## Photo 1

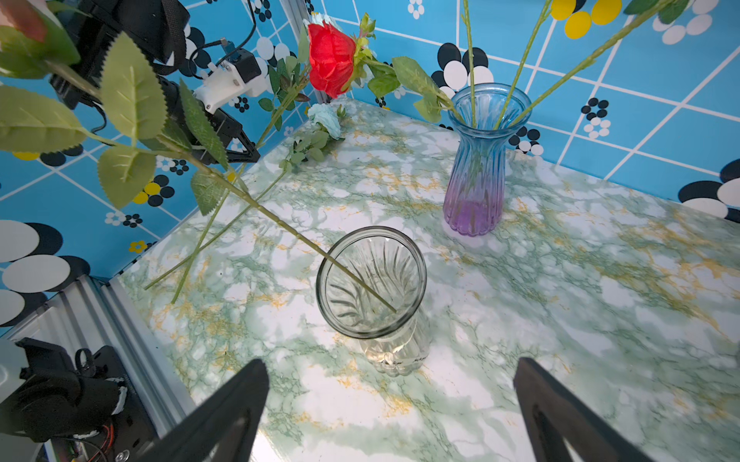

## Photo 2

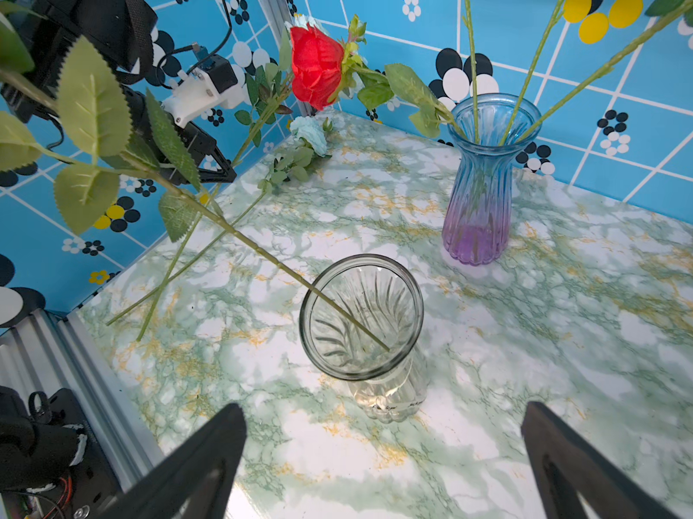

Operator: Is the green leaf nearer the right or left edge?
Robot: left
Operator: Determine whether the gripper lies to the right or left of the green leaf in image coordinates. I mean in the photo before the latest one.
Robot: right
